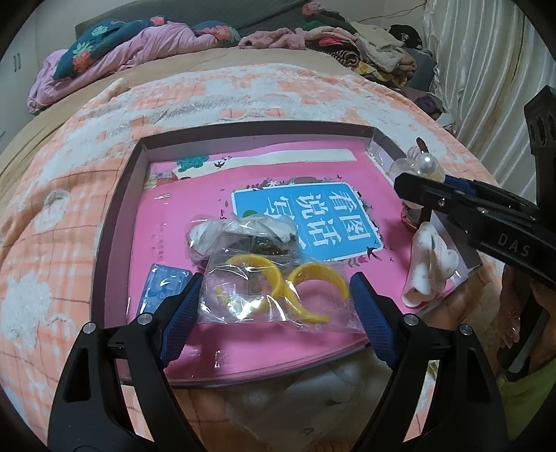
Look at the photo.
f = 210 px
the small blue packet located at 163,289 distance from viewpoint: 0.109 m
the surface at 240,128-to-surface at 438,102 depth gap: 0.814 m
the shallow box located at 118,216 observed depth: 0.137 m
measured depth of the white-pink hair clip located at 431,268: 0.136 m
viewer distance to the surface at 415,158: 0.130 m
